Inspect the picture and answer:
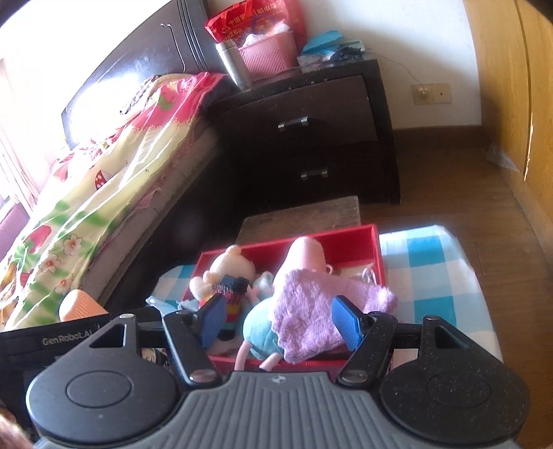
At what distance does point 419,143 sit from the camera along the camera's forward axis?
3.129 feet

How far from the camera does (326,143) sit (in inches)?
28.09

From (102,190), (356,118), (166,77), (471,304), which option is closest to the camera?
(471,304)

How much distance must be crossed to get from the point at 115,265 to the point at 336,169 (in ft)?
2.20

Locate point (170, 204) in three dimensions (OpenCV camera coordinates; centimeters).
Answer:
(-28.4, -9.4, 63.5)

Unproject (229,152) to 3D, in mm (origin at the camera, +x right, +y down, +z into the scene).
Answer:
(-168, -301, 837)

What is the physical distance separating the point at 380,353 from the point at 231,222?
0.82 metres

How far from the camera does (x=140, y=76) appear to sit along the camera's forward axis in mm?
944

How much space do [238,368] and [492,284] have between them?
63.0 centimetres

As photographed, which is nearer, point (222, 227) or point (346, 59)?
point (346, 59)

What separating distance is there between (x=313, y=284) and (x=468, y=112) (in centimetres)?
109.7

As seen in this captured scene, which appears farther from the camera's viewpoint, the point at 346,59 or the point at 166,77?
the point at 166,77

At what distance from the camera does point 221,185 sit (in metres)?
0.82

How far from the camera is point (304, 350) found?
0.22m

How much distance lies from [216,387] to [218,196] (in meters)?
0.79

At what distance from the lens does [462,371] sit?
0.05 m

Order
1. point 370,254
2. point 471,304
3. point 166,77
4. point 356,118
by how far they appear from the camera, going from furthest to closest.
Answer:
point 166,77 > point 356,118 > point 370,254 > point 471,304

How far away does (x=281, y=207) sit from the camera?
96.4cm

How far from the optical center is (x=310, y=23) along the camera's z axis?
0.74 metres

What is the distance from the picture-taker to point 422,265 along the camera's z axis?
326mm

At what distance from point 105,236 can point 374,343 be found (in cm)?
53.5

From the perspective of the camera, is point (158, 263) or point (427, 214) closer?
point (158, 263)

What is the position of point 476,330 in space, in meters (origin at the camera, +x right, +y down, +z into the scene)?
(0.238, 0.108, 0.229)
